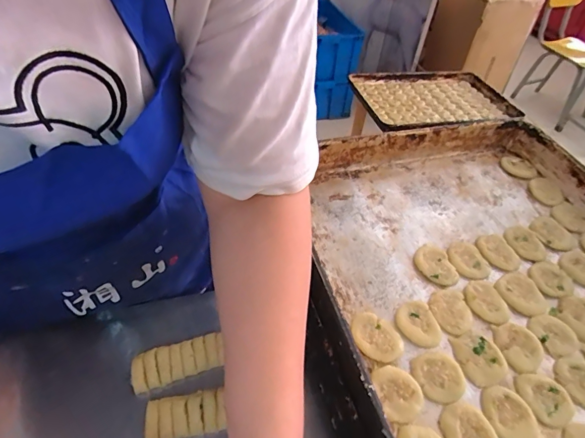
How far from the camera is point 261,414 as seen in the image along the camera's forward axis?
0.849ft

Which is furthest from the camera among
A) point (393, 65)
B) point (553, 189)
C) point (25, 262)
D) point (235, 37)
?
point (393, 65)

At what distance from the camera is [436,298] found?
40.9cm

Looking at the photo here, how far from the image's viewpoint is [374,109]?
4.888ft

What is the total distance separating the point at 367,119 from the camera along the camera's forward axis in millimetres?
1701

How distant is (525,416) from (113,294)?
444mm

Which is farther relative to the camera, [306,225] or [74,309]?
[74,309]

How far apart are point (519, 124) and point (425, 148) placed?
15.5cm

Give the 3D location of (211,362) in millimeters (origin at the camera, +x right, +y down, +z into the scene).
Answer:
(-97, 172, 470)

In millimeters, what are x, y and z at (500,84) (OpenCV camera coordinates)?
(1182, -763, 2204)

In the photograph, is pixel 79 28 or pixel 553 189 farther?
pixel 553 189

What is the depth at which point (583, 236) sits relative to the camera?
1.579 ft

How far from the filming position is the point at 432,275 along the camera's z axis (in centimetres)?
42.8

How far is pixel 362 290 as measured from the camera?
0.413 m

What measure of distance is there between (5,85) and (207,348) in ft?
1.209

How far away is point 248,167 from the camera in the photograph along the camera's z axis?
0.912ft

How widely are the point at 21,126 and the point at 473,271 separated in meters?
0.428

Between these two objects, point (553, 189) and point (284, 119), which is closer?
point (284, 119)

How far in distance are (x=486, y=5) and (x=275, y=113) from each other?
2.345 metres

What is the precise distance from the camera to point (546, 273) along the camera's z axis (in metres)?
0.442

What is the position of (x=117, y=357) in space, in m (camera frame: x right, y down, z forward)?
(-0.216, 0.171, 0.491)

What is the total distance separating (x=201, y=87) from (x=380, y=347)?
27.2 cm

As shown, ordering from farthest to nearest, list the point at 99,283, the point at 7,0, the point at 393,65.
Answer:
the point at 393,65
the point at 99,283
the point at 7,0
